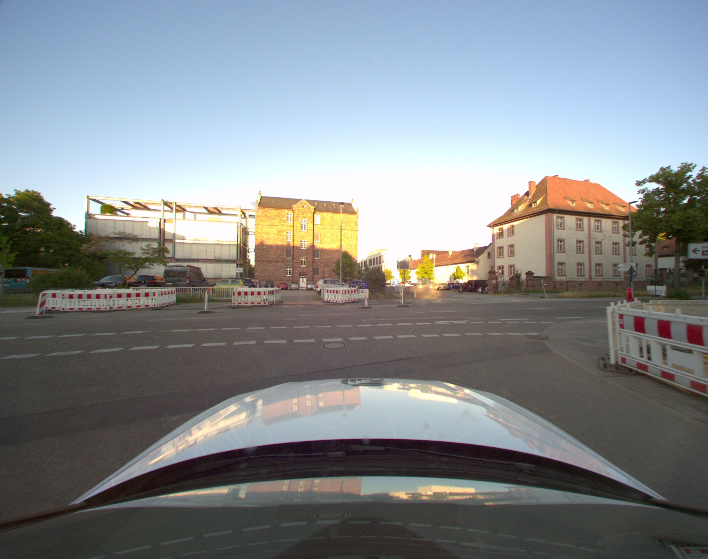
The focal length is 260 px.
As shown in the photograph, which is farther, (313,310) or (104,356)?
(313,310)

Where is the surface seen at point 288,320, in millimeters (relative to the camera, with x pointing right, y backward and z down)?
(-2646, -9908, 1575)

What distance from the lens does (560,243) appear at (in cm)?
3762

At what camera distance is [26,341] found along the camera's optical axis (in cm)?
631

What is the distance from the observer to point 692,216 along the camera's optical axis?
22342 mm

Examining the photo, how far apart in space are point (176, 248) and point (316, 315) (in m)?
52.7

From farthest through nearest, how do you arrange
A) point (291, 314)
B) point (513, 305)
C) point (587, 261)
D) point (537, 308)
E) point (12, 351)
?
1. point (587, 261)
2. point (513, 305)
3. point (537, 308)
4. point (291, 314)
5. point (12, 351)

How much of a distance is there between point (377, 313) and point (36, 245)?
53.9 meters

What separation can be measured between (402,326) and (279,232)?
52970 millimetres

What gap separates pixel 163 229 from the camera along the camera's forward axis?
2038 inches

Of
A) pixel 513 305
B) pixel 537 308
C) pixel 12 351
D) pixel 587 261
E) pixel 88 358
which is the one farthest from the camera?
pixel 587 261

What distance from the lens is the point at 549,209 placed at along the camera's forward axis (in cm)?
3690

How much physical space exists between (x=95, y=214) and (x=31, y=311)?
1887 inches

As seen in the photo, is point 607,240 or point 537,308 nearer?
point 537,308

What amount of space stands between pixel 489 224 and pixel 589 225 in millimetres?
13523

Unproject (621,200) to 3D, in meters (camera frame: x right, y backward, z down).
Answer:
(43.98, -44.47, -12.83)

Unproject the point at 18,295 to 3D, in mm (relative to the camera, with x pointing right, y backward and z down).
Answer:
(-24483, -19079, 1239)

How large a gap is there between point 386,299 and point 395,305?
3.76 m

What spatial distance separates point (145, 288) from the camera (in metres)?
19.1

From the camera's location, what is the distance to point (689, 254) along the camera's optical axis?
39.7 ft

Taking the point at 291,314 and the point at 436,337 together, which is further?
the point at 291,314

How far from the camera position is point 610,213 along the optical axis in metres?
39.4

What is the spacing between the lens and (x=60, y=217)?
41.8 m
